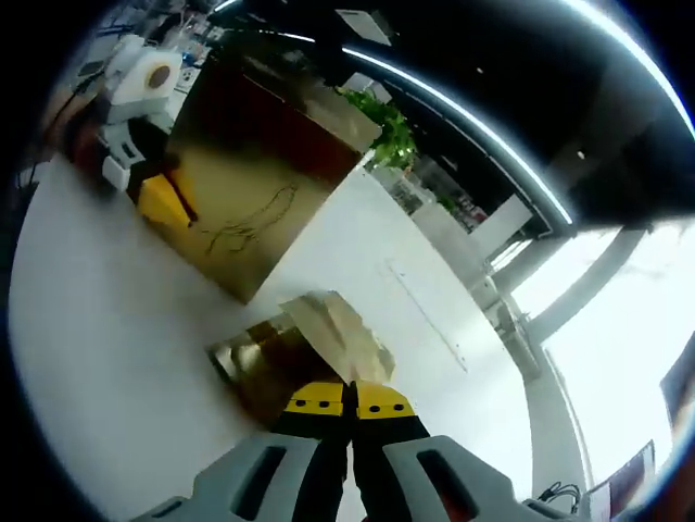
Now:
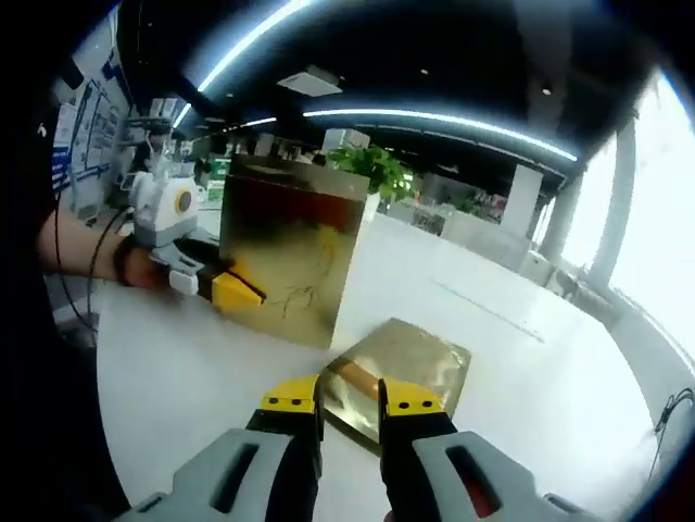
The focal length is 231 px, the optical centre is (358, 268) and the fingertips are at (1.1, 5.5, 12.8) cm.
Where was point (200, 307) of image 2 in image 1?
[128, 208]
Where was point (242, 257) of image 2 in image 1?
[189, 160]
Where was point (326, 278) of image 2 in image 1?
[274, 225]
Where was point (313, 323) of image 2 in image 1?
[239, 272]
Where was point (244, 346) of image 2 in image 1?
[160, 270]
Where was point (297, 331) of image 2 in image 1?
[220, 272]
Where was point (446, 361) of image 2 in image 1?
[374, 358]
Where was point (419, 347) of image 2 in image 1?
[356, 336]
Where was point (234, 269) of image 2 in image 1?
[174, 173]
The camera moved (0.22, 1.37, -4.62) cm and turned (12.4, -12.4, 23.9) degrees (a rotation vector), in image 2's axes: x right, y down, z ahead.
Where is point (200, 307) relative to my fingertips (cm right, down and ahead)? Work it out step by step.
In image 1: (128, 208)
Lens distortion: significant, but it mostly cancels in the depth
Without the rotation = (128, 208) rotated by (-12.4, 12.4, -23.9) degrees = (214, 337)
Shift in y = 337 − 307 = 30 px
Pixels from centre = 337 − 268 = 69 px
Depth = (focal length × move down − pixels from centre × move ahead) / shift = (231 × 1.37 − 69 × (-4.62)) / 30 = (316.47 − (-318.78)) / 30 = 635.25 / 30 = 21.2 cm
Right of the camera ≈ -17.7 cm
Down from the camera ≈ 4.3 cm
From the fingertips = (right, down, depth) − fingertips = (-17.7, 4.3, 21.2) − (1.1, 5.5, 12.8) = (-18.8, -1.2, 8.4) cm
Would closing now pinch that exact spot? no
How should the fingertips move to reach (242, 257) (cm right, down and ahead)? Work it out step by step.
In image 1: (189, 160)
Lens distortion: too large to triangulate
Depth by eye ≈ 19.0 cm
Right of the camera ≈ -10.5 cm
Down from the camera ≈ -1.0 cm
From the fingertips = (right, down, depth) − fingertips = (-10.5, -1.0, 19.0) − (1.1, 5.5, 12.8) = (-11.6, -6.5, 6.2) cm
Would closing now pinch that exact spot? no
